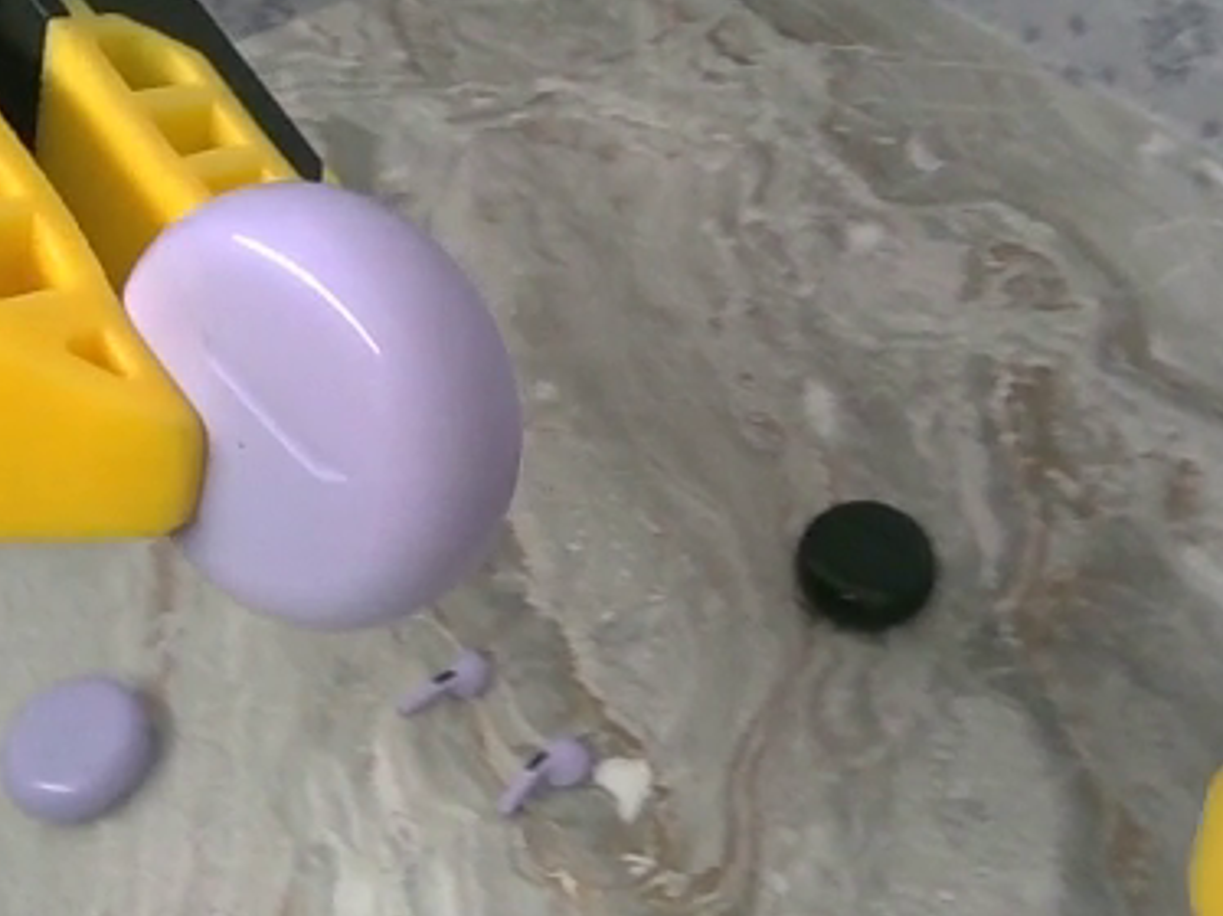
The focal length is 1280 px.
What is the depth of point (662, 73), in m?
0.706
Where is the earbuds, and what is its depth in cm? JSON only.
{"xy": [551, 773], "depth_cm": 41.1}
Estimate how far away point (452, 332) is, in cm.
12.7
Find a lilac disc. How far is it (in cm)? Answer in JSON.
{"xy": [83, 747], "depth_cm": 42.0}
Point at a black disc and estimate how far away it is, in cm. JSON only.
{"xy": [864, 567], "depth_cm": 44.1}
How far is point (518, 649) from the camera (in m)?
0.453
